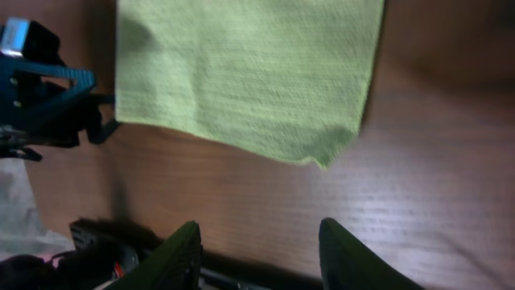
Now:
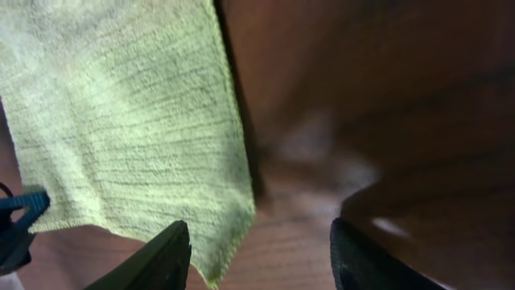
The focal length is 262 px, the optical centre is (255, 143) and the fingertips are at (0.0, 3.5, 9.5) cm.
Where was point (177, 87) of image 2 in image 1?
[328, 35]
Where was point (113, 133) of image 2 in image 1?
[238, 55]
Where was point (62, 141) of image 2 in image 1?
[173, 51]
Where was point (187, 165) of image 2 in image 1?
[306, 92]
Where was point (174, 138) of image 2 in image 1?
[303, 71]
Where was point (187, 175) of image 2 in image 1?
[303, 99]
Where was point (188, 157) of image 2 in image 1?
[310, 86]
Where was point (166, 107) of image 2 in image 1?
[312, 47]
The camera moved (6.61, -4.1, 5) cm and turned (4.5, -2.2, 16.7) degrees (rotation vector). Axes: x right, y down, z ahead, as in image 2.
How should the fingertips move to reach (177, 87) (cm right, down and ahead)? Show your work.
Match in image 1: (328, 35)
Lens distortion: small
With the camera's turn undone = (328, 35) rotated by (-4.5, 2.2, -16.7) degrees = (306, 40)
Shift in x = 306 - 177 = 129 px
Pixels from centre = 306 - 255 = 51 px
Depth = (focal length * move right - pixels from centre * move ahead) / shift = (262 * 6.61 - 51 * 5) / 129 = (1731.82 - 255) / 129 = 1476.82 / 129 = 11.4 cm
Right of the camera = (x - centre x) * depth / focal length = (177 - 255) * 11.4 / 262 = -3.4 cm
Down from the camera = (y - centre y) * depth / focal length = (87 - 143) * 11.4 / 262 = -2.4 cm
Offset = (right, down, depth) - fingertips = (-3.4, -2.4, 11.4) - (0.0, 3.5, 9.5) = (-3.4, -5.9, 1.9) cm
Between the fingers? no
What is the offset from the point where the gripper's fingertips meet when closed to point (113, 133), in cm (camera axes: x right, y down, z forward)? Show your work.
Match in image 1: (238, 55)
Lens distortion: small
With the camera's turn undone = (238, 55) rotated by (-4.5, 2.2, -16.7) degrees = (227, 84)
Shift in x = 227 - 113 = 114 px
Pixels from centre = 227 - 255 = -28 px
Depth = (focal length * move right - pixels from centre * move ahead) / shift = (262 * 6.61 - (-28) * 5) / 114 = (1731.82 - (-140)) / 114 = 1871.82 / 114 = 16.4 cm
Right of the camera = (x - centre x) * depth / focal length = (113 - 255) * 16.4 / 262 = -8.9 cm
Down from the camera = (y - centre y) * depth / focal length = (133 - 143) * 16.4 / 262 = -0.6 cm
Offset = (right, down, depth) - fingertips = (-8.9, -0.6, 16.4) - (0.0, 3.5, 9.5) = (-8.9, -4.1, 6.9) cm
Between the fingers? no
